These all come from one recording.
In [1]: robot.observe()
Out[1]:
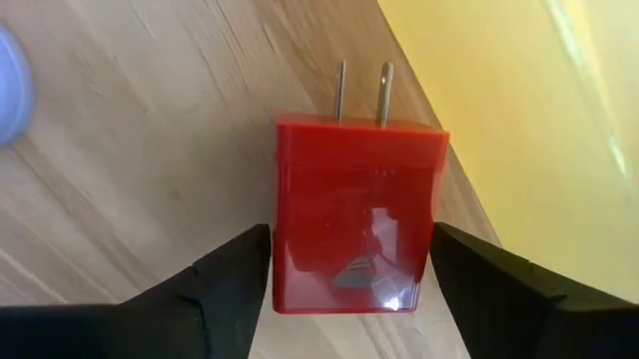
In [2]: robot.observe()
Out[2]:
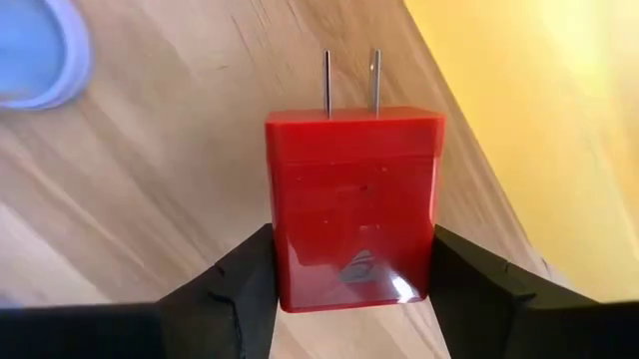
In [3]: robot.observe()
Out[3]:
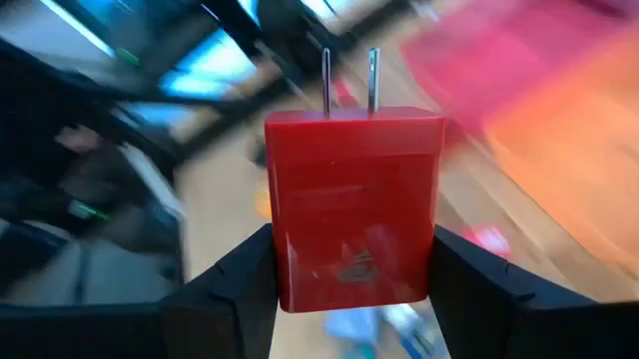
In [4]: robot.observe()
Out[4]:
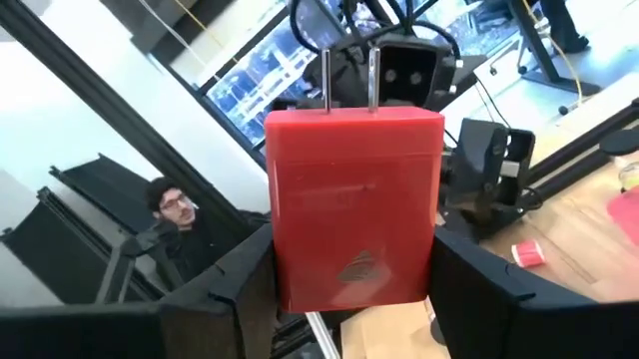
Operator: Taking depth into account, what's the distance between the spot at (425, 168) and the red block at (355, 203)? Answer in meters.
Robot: About 0.020 m.
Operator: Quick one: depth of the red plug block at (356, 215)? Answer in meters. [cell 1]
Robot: I'd estimate 0.084 m.
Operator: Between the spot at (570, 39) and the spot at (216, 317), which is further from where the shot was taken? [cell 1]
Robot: The spot at (570, 39) sits farther back.
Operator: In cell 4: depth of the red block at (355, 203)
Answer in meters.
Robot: Close to 0.082 m.
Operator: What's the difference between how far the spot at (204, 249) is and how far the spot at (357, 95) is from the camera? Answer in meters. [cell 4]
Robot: The spot at (204, 249) sits 1.091 m further back.
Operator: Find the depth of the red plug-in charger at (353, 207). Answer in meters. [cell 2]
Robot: Around 0.083 m.
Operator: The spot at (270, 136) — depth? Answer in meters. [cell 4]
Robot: It's roughly 0.077 m from the lens.
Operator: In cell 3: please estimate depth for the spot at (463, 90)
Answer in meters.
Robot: About 0.475 m.
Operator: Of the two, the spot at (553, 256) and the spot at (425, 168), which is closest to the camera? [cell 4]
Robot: Looks like the spot at (425, 168).
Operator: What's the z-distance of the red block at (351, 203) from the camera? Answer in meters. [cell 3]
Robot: Maybe 0.083 m.
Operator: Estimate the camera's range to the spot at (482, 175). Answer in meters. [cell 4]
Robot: Looks like 0.206 m.
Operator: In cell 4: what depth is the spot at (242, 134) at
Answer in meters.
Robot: 3.033 m or so.
